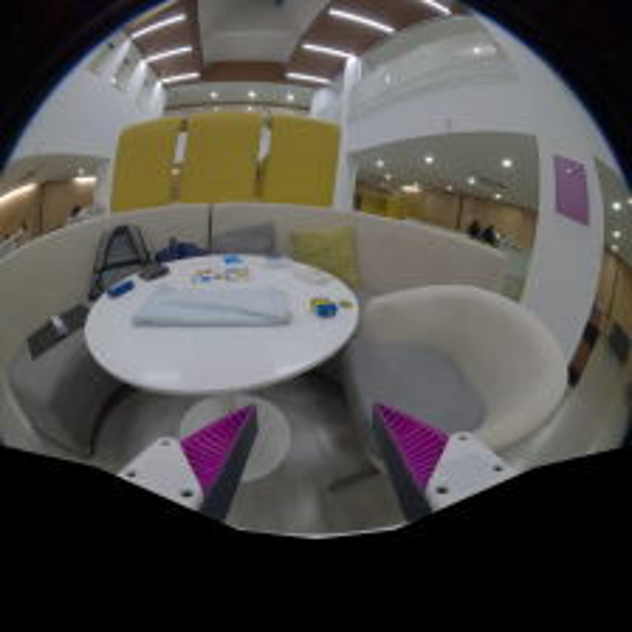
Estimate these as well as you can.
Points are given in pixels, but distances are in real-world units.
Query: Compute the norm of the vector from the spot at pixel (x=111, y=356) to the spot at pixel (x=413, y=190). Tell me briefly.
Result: I get 11.6 metres.
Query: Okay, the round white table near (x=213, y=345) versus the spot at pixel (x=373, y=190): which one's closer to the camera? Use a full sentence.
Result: It looks like the round white table near (x=213, y=345) is nearer.
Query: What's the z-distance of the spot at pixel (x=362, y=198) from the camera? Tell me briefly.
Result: The spot at pixel (x=362, y=198) sits about 9.6 metres away.
